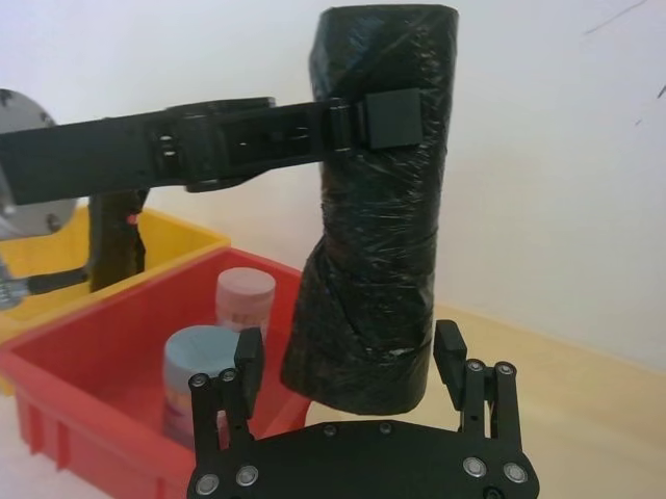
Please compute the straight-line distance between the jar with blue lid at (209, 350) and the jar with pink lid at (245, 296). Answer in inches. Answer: 3.2 inches
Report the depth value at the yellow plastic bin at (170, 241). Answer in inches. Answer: 19.0 inches
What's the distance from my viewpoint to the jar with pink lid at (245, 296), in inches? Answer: 13.2 inches
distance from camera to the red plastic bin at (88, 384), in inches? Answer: 12.1 inches
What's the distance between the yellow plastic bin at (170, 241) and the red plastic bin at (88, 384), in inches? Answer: 8.2 inches
